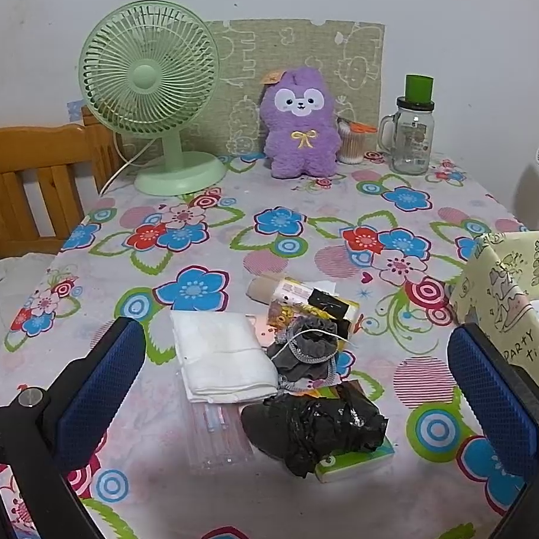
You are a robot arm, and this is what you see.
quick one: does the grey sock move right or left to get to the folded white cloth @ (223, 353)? left
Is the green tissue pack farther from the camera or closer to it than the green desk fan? closer
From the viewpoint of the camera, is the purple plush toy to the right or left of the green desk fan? right
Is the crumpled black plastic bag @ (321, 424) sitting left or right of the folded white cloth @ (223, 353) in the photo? right
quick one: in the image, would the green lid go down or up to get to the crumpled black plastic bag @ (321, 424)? down
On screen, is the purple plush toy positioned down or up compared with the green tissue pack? up
